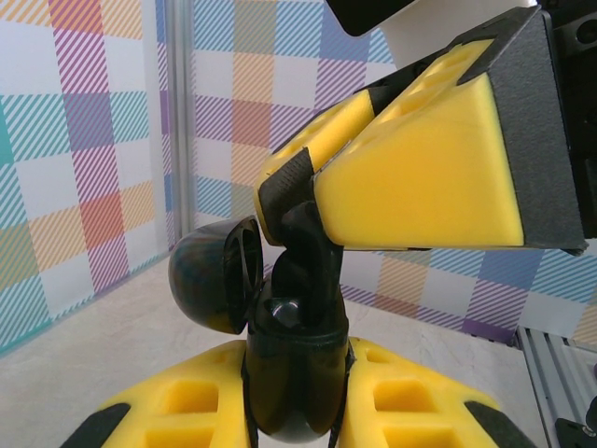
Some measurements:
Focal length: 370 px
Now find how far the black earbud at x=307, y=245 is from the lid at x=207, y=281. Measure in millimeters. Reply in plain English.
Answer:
My estimate is 21 mm.
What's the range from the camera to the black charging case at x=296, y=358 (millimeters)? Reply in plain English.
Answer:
Roughly 63 mm.
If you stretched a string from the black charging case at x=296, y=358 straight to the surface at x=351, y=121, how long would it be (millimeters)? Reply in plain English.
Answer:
About 78 mm, straight-line.
